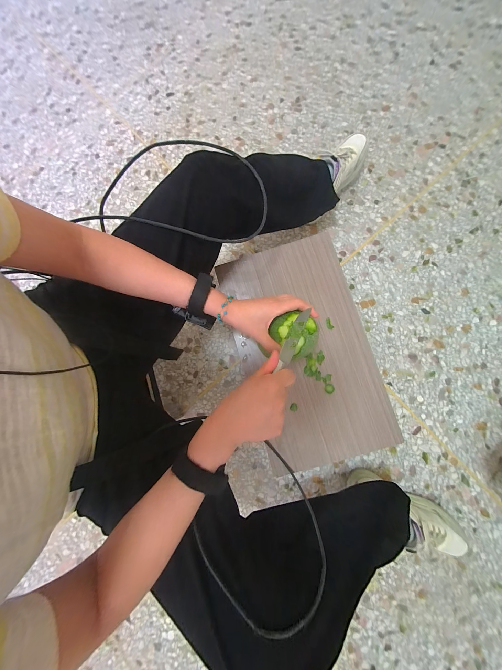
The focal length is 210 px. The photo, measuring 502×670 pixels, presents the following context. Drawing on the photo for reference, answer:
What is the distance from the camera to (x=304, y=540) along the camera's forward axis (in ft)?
1.165

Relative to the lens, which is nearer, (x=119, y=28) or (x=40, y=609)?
(x=40, y=609)

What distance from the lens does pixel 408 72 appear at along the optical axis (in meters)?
0.761

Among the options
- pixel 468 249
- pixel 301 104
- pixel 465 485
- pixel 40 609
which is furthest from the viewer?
pixel 301 104

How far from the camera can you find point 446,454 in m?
0.560

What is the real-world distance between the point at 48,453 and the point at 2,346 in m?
0.099

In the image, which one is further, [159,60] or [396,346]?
[159,60]

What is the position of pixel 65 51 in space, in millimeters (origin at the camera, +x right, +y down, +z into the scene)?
(-700, -1066, 801)

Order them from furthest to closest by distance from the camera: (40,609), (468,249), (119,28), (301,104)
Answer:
(119,28) > (301,104) > (468,249) > (40,609)

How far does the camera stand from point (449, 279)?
0.619 meters

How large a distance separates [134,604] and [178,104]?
1188 mm

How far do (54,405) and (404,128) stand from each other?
3.743 ft

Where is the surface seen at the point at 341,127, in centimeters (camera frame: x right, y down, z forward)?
(29.7, -68.1, 70.0)

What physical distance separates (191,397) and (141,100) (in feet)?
3.339

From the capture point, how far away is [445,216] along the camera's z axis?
650 mm

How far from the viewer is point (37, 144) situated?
2.498ft

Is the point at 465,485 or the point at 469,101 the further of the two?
the point at 469,101

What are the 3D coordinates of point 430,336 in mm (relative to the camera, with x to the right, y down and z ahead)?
(504, 5, 595)

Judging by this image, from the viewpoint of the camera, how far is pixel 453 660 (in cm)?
51.8

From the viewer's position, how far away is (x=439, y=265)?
2.049ft

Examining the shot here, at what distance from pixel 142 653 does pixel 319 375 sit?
2.857ft

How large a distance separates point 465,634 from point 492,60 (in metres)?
1.749

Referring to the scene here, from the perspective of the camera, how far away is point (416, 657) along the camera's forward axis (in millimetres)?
524
